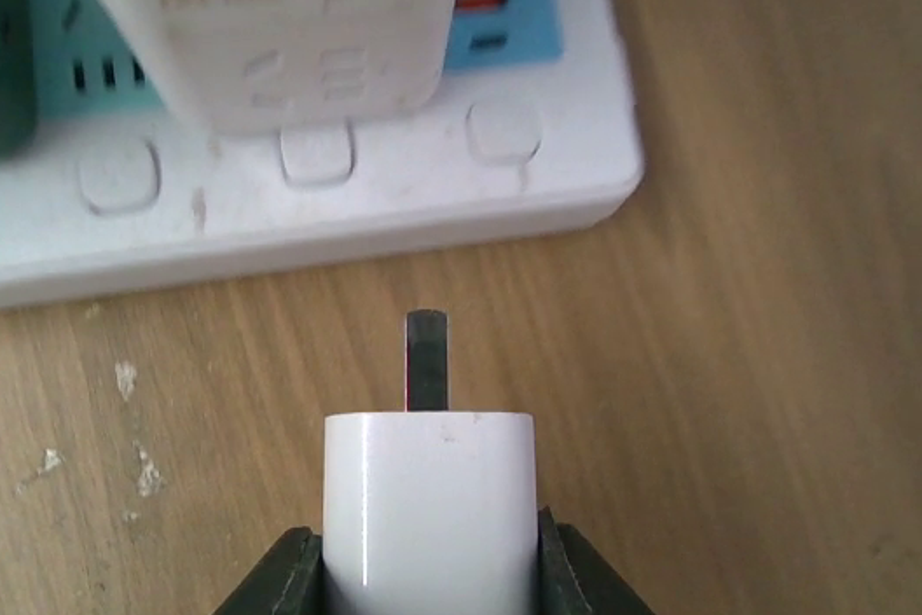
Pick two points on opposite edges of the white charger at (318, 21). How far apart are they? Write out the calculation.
True size ≈ 5.4 cm
Edge pixels: (116, 21), (449, 21)
Size in the image = 449 - 116 = 333 px
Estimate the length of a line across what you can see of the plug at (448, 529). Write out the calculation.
True size ≈ 2.6 cm
Edge pixels: (323, 529), (536, 529)
Size in the image = 536 - 323 = 213 px
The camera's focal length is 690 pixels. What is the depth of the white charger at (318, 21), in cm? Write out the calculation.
Distance from the camera = focal length * true size / size in the image = 690 * 5.4 / 333 = 11.2 cm
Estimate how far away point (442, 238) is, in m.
0.166
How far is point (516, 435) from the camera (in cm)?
8.3
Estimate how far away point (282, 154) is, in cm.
14.6
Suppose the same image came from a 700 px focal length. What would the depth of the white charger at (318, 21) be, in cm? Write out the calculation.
Distance from the camera = focal length * true size / size in the image = 700 * 5.4 / 333 = 11.4 cm
